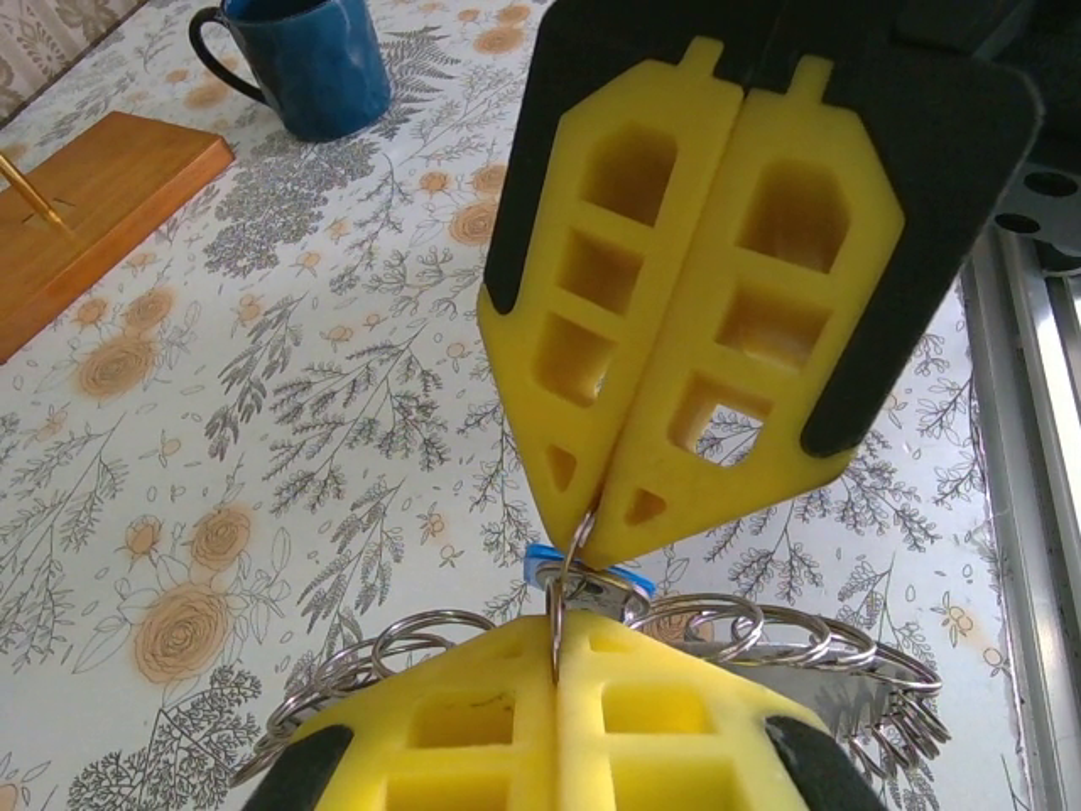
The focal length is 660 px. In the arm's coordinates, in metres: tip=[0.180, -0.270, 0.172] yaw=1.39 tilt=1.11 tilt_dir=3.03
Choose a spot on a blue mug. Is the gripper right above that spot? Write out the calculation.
Blue mug: at (313, 54)
Going straight down, the gripper lands at: (627, 792)
Offset right in the image ≈ -0.158 m
Offset up in the image ≈ 0.394 m
Image right, in the arm's axes = (cos(yaw), sin(yaw)) = (cos(1.39), sin(1.39)) = (0.180, 0.984)
Image up, in the arm's axes = (-sin(yaw), cos(yaw)) = (-0.984, 0.180)
Move = offset right * image right + offset up * image up = -0.158 * (0.180, 0.984) + 0.394 * (-0.984, 0.180) = (-0.416, -0.085) m
Target = tip + move = (0.180, -0.270) + (-0.416, -0.085) = (-0.236, -0.355) m
Distance to move = sqrt((-0.416)^2 + (-0.085)^2) = 0.425 m
Lined up (within 0.02 m)? 0.425 >= 0.02, so no
